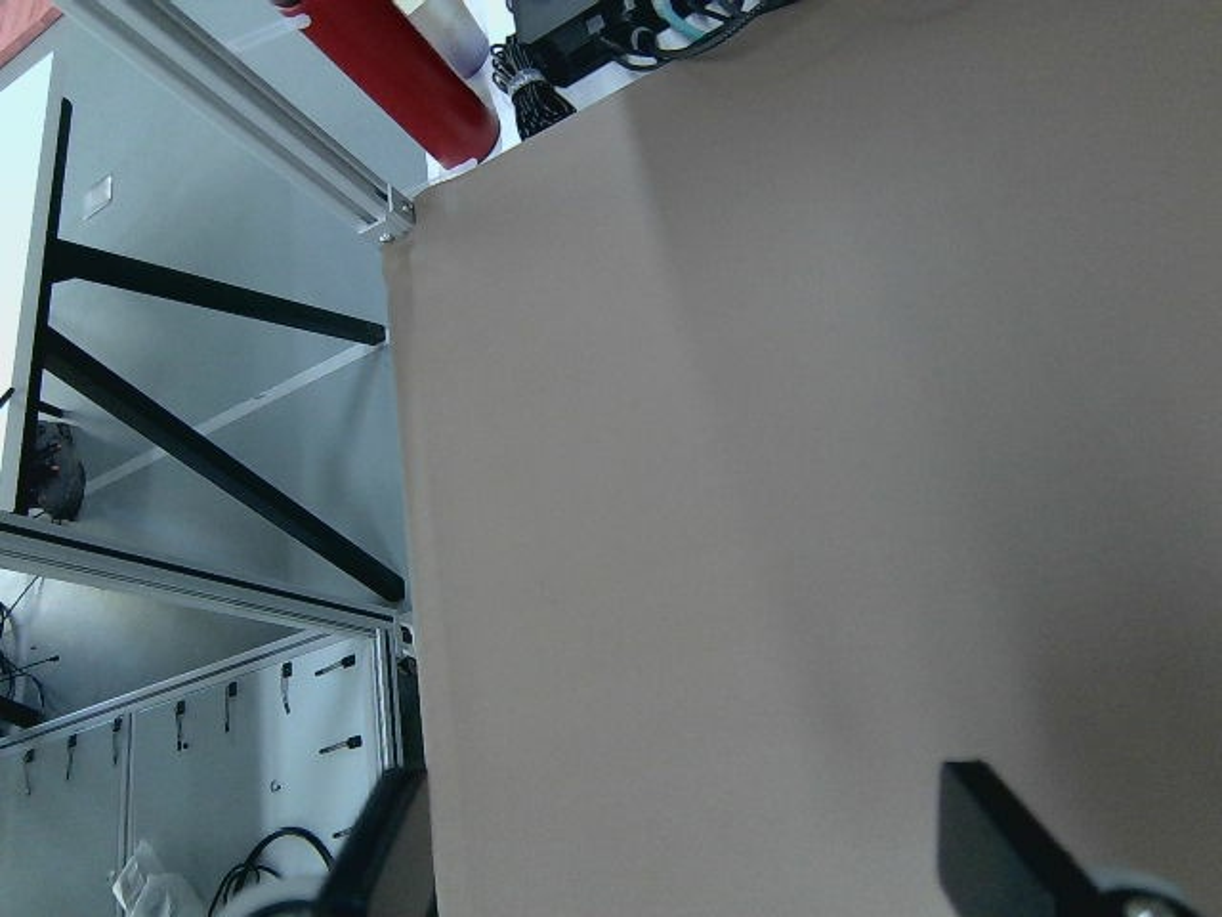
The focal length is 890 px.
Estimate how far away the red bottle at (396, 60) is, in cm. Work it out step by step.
True size ≈ 5.8 cm
Endpoints: (365, 93), (420, 36)
Size in pixels = √((420 − 365)² + (93 − 36)²) = 79 px
Depth = focal length × true size / size in pixels = 890 × 5.8 / 79 = 65.3 cm
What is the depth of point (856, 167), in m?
0.516
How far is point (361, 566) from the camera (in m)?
1.598
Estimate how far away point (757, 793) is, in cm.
42.7
